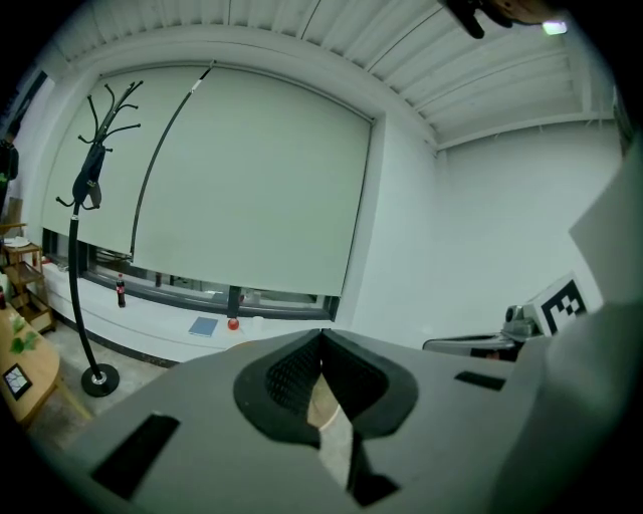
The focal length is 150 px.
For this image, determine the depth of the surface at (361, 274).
119.5 centimeters.
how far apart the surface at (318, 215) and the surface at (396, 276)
89.5 centimeters.
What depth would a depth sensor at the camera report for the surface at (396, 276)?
133.0 centimeters.
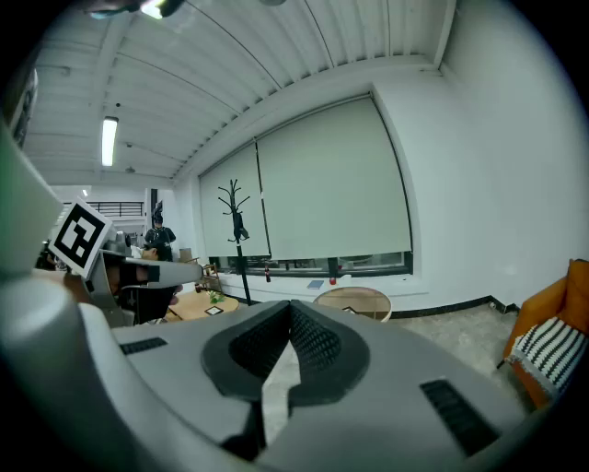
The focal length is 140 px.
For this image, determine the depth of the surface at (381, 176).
124.5 centimeters.
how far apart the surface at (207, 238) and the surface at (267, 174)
187.3 centimeters.
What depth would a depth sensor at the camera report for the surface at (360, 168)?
132.7 centimeters.
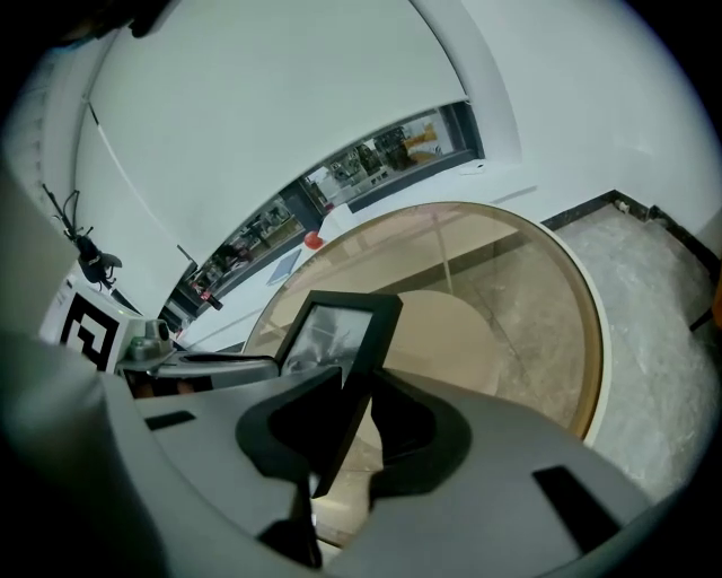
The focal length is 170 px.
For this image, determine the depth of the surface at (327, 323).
13.4 centimeters.
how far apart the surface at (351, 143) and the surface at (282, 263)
62.9 centimeters.
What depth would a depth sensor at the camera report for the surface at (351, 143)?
54.9 centimeters.
